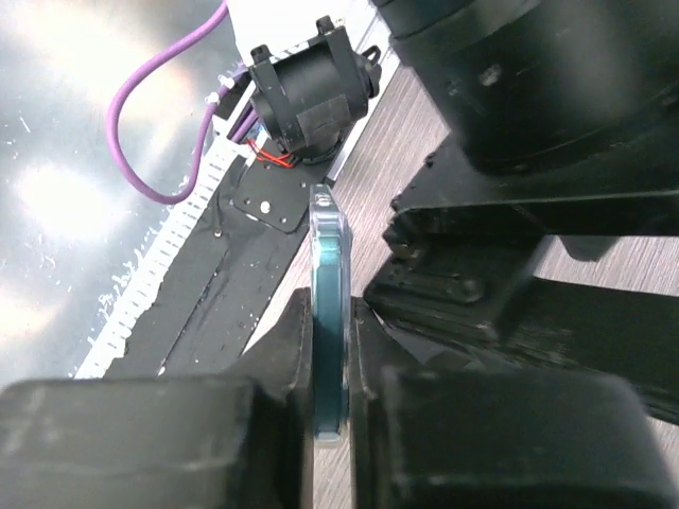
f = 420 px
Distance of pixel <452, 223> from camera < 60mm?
no
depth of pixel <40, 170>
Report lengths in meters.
Approximately 0.414m.
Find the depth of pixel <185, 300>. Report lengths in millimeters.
Somewhere near 395mm.
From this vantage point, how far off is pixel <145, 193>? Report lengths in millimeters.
Close to 293mm.
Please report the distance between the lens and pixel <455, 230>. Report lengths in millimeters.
Close to 109mm.
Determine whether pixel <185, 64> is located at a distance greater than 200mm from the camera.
yes
